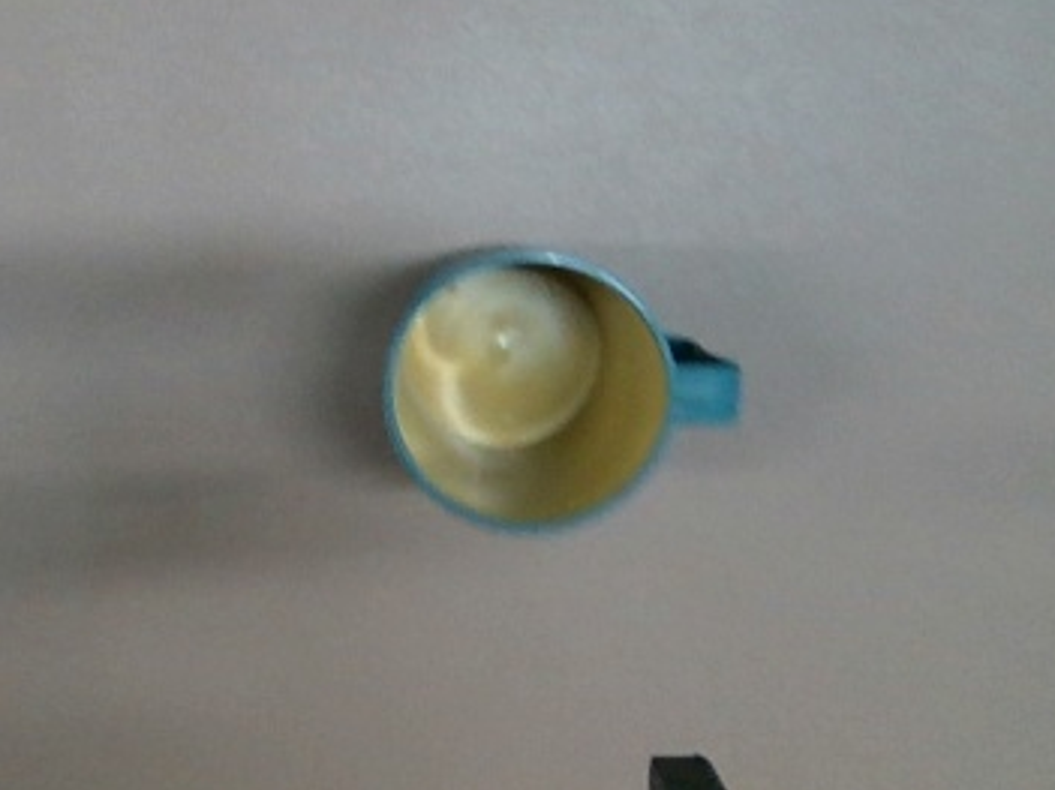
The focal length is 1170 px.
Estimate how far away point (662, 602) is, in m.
0.439
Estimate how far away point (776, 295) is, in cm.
42.1
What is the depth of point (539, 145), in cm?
41.5
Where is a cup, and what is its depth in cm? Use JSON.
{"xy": [539, 391], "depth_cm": 42.6}
